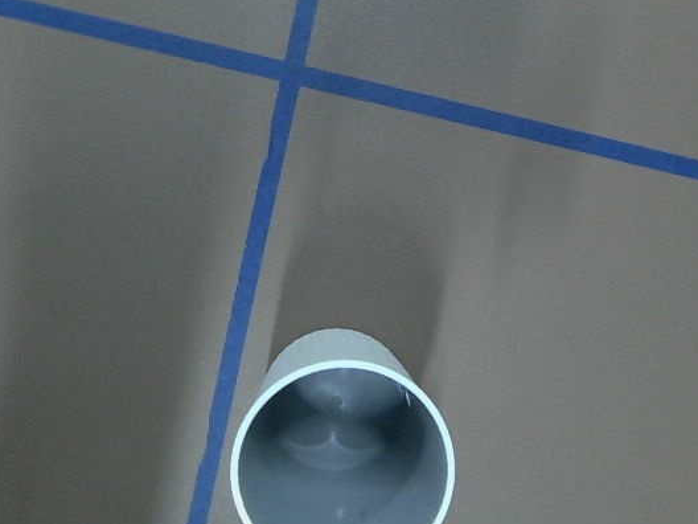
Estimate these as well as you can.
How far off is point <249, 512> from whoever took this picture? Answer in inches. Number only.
8.7
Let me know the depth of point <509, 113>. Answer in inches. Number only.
12.3
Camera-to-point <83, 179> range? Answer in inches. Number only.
12.0
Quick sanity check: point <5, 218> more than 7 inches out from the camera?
yes
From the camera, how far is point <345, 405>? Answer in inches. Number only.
12.4
